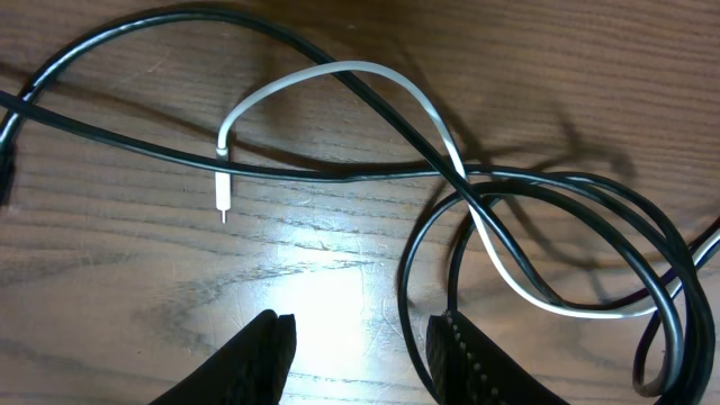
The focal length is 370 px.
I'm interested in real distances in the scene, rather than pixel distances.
Report the point-to-point distance between point (699, 77) and point (164, 339).
=> Approximately 272 millimeters
How much is the distance from point (18, 125) to point (15, 245)?
=> Approximately 50 millimeters
For point (164, 339) and point (18, 125), how much farther from the camera is the first?
=> Approximately 39 millimeters
Does the camera see point (306, 354) at a greater distance than point (227, 205)?
=> Yes
For this image, determine the depth of point (15, 245).
=> Approximately 147 millimeters
How far is point (658, 104) from me, looking through this camera?
=> Approximately 163 millimeters
